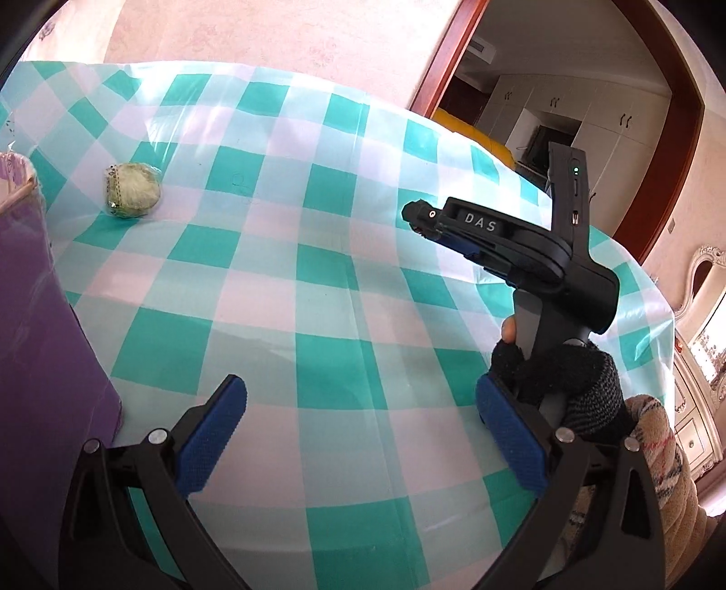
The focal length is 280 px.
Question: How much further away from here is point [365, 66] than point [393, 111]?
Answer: roughly 21.0 cm

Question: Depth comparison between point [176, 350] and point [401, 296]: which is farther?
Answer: point [401, 296]

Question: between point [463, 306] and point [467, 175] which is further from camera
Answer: point [467, 175]

